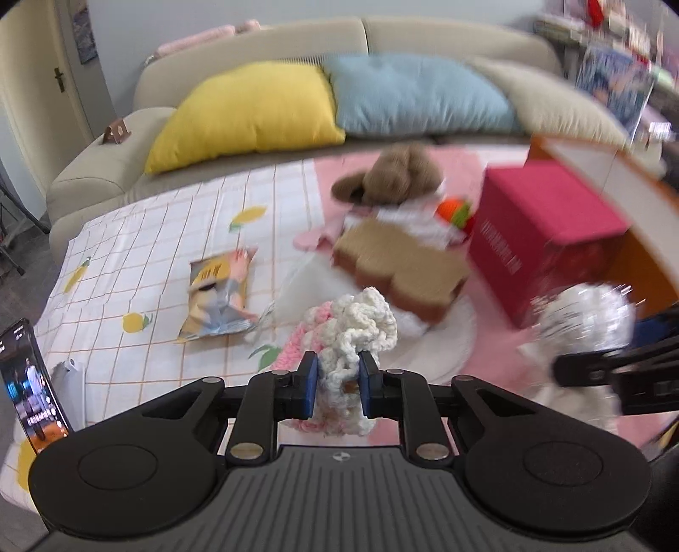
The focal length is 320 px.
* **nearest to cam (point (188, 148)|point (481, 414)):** Point (481, 414).
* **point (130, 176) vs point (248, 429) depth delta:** 60.6 centimeters.
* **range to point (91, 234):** 49.4 centimeters.
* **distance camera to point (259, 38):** 96.1 centimeters.
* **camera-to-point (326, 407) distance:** 13.4 centimeters.
